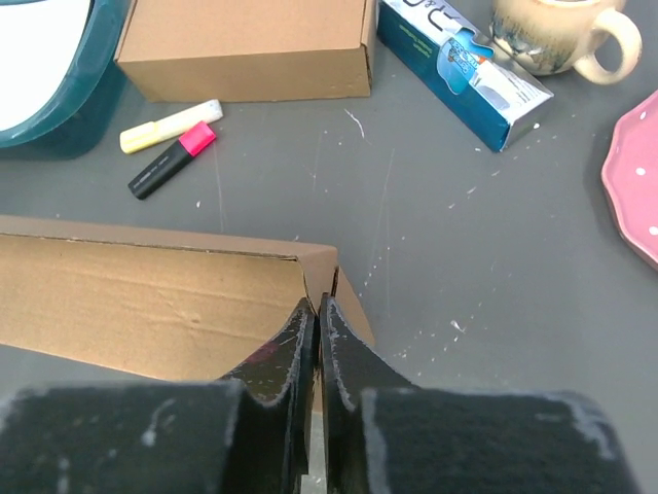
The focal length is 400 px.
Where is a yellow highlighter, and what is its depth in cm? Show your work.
Location: (147, 134)
Endpoints: (120, 144), (220, 108)
Size in pixels = sqrt((220 - 120)^2 + (144 - 108)^2) = 106 px
Real size: about 11.7 cm
Depth = focal length * real size / size in pixels = 400 * 11.7 / 106 = 44.2 cm
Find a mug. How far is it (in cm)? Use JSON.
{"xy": [551, 36], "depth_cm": 31.9}
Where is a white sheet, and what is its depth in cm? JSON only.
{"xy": [42, 33], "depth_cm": 47.6}
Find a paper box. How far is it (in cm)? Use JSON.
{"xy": [172, 306], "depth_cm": 19.9}
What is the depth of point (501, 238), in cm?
34.2
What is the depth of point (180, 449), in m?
0.030
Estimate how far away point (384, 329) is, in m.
0.337
